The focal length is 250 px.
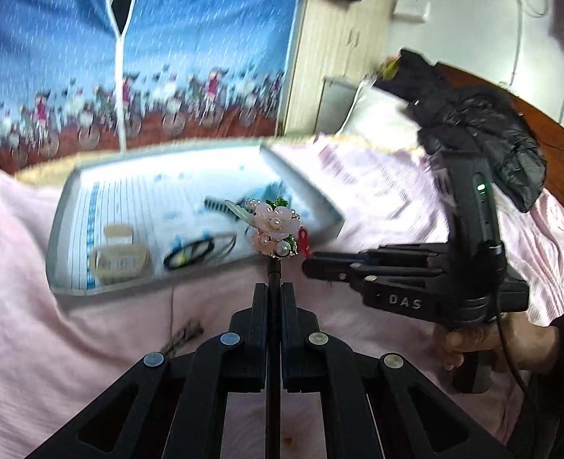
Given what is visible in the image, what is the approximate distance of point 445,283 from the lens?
0.397 feet

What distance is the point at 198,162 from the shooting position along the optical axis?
15.63 inches

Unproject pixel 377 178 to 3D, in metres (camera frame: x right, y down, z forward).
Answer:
(0.199, -0.105, 0.477)

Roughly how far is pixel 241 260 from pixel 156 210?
14.1cm

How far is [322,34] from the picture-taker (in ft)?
3.227

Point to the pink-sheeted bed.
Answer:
(29, 317)

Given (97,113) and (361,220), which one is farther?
(97,113)

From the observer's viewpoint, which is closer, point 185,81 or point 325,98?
point 185,81

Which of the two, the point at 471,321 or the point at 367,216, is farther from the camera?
the point at 367,216

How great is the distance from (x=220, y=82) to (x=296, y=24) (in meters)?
0.517

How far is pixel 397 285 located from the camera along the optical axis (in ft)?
0.416

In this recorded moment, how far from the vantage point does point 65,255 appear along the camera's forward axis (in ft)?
0.636

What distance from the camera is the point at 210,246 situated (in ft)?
0.864

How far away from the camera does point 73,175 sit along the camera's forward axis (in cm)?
26.9

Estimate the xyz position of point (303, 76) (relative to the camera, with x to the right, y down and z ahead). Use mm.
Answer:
(123, -807, 1115)

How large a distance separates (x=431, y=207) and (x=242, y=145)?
381 millimetres

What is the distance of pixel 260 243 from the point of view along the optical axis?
133mm
